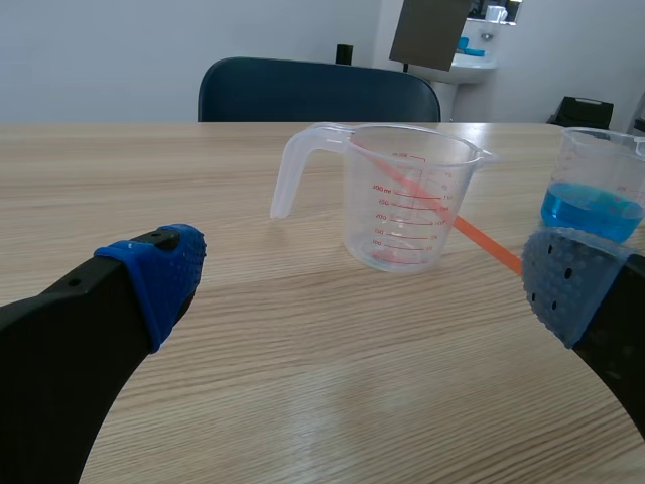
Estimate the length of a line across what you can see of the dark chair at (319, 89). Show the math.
Real span ~ 42.6 cm
Edge pixels: (200, 89), (432, 89)
Apparent span = 432 - 200 = 232 px
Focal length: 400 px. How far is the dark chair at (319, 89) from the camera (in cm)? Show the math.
Distance = focal length * real span / apparent span = 400 * 42.6 / 232 = 73.4 cm
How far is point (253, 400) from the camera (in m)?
0.183
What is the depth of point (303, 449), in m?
0.165
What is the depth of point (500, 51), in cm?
206.4
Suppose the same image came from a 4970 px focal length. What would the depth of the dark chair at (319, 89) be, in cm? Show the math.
Distance = focal length * real span / apparent span = 4970 * 42.6 / 232 = 912.6 cm
